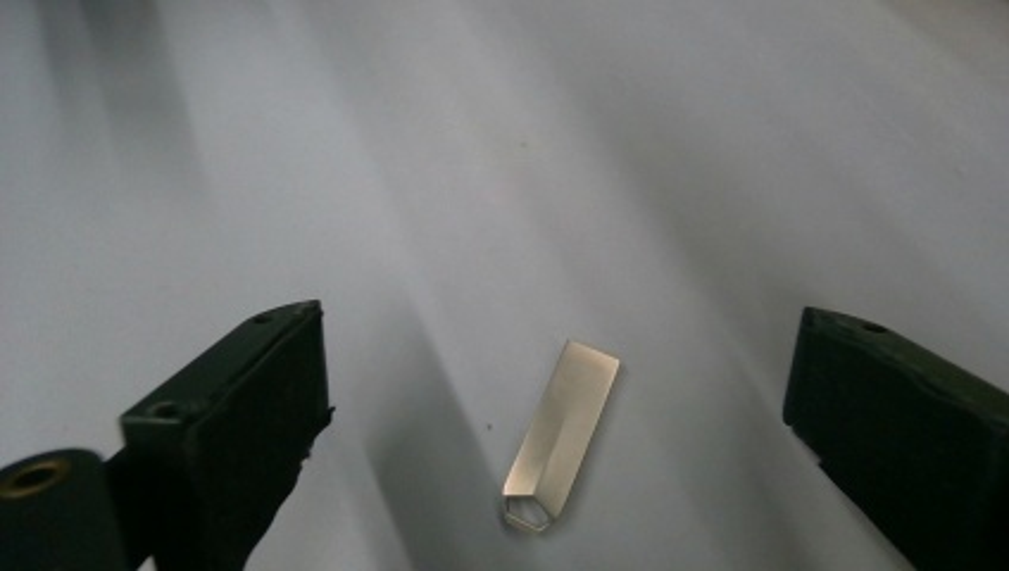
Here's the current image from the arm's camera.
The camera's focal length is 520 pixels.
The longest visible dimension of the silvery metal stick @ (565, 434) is 4 centimetres.
